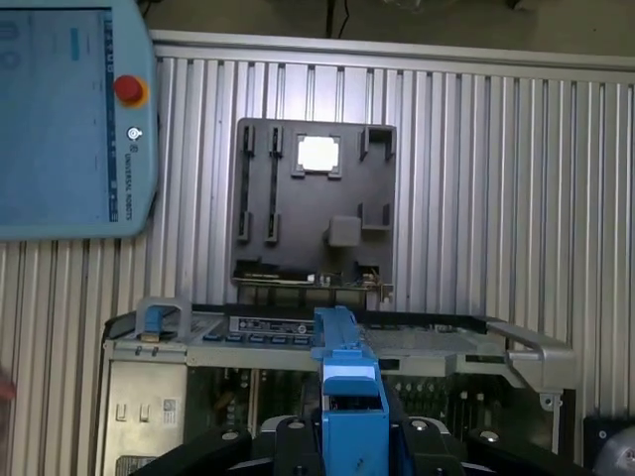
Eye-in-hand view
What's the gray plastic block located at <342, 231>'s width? 0.032 m
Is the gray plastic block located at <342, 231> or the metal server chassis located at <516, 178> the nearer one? the gray plastic block
